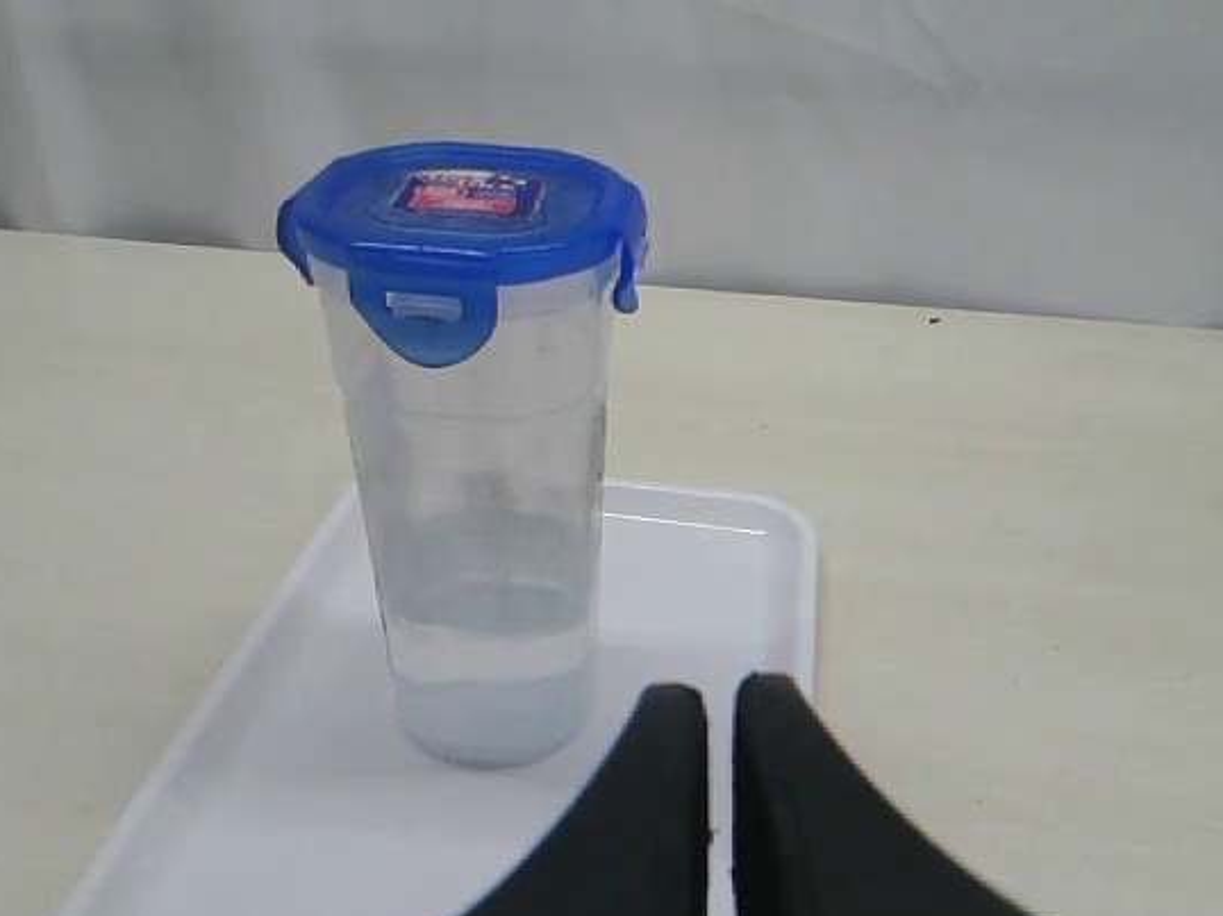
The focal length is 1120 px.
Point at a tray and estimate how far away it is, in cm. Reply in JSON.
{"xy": [296, 846], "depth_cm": 34.5}
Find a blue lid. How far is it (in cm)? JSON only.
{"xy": [458, 221], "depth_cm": 27.0}
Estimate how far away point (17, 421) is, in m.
0.539
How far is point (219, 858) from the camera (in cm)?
34.0
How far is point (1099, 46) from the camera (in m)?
0.615
